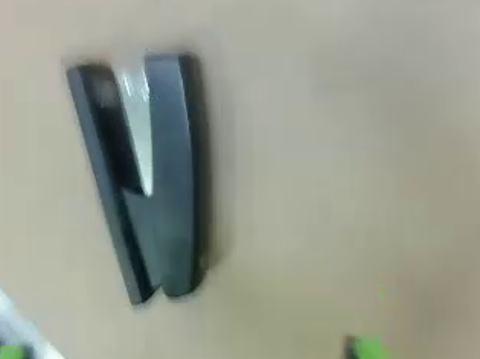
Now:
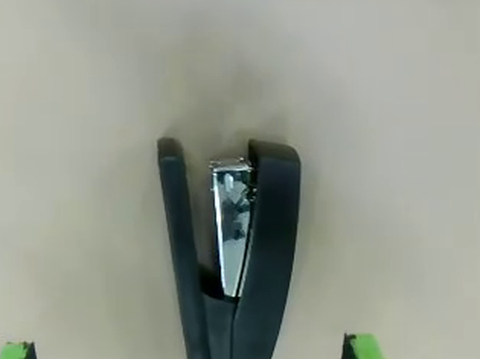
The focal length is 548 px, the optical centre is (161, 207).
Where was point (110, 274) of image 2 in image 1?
[73, 189]
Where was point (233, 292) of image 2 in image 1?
[150, 187]
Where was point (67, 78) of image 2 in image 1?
[27, 29]
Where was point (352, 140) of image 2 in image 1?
[254, 42]
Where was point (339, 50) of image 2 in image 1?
out of view
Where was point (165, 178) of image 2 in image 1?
[77, 86]
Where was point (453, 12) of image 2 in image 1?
out of view
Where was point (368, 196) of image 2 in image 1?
[282, 95]
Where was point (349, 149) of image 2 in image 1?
[254, 52]
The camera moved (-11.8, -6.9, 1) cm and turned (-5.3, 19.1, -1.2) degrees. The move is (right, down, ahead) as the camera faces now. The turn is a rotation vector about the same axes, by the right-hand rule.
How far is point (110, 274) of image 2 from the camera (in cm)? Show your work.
Match in image 1: (73, 189)
Lens distortion: small
Without the rotation = (73, 189) rotated by (5.3, -19.1, 1.2) degrees = (-134, 128)
Shift in x = -134 - 110 = -244 px
Pixels from centre = -134 - 161 = -295 px
Depth = (focal length × move right - pixels from centre × move ahead) / shift = (548 × (-11.8) - (-295) × 1) / (-244) = (-6466.4 - (-295)) / (-244) = -6171.4 / (-244) = 25.3 cm
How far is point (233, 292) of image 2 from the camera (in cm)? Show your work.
Match in image 1: (150, 187)
Lens distortion: small
Without the rotation = (150, 187) rotated by (5.3, -19.1, 1.2) degrees = (-41, 130)
Shift in x = -41 - 233 = -274 px
Pixels from centre = -41 - 161 = -202 px
Depth = (focal length × move right - pixels from centre × move ahead) / shift = (548 × (-11.8) - (-202) × 1) / (-274) = (-6466.4 - (-202)) / (-274) = -6264.4 / (-274) = 22.9 cm
